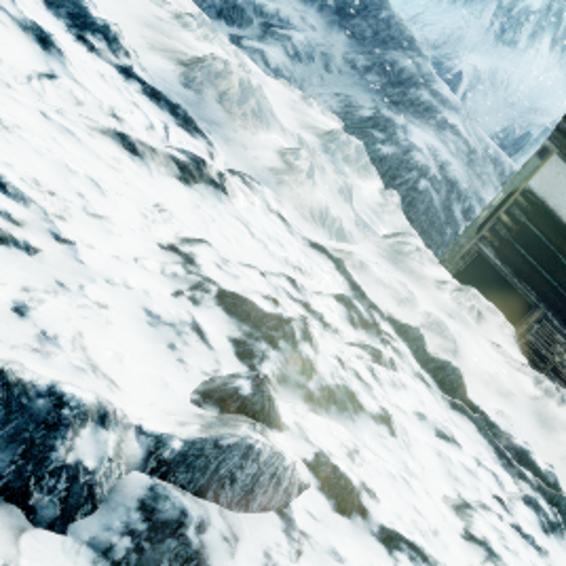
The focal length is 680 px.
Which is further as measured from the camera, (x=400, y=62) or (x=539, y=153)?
(x=400, y=62)

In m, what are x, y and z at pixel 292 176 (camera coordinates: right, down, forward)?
(0.18, -1.20, 8.74)

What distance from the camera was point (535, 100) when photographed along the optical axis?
32721mm

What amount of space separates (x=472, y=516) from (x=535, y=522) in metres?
1.45

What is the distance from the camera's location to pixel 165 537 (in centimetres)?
199

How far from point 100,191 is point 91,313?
1307 millimetres

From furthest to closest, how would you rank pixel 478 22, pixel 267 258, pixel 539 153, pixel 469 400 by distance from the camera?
pixel 478 22 > pixel 539 153 > pixel 469 400 > pixel 267 258

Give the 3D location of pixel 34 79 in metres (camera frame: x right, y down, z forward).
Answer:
(-1.57, -1.25, 5.20)

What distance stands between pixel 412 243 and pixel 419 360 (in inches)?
151

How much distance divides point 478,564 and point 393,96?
16.2 metres

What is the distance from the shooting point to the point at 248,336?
3.49 m

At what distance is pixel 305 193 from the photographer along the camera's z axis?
872 cm

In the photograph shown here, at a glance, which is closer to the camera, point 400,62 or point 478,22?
point 400,62

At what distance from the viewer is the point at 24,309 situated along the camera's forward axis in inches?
97.1

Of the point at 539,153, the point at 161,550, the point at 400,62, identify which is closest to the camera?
the point at 161,550

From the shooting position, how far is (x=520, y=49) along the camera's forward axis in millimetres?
33407

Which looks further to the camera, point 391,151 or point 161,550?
point 391,151

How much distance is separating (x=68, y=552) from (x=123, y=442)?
40 cm

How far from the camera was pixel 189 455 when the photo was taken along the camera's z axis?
7.35ft

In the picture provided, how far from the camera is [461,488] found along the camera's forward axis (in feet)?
14.2

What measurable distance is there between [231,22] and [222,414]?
48.9ft

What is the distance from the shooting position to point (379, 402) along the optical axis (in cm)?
431

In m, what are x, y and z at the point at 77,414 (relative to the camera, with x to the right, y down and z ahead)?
(-0.59, 0.40, 2.04)
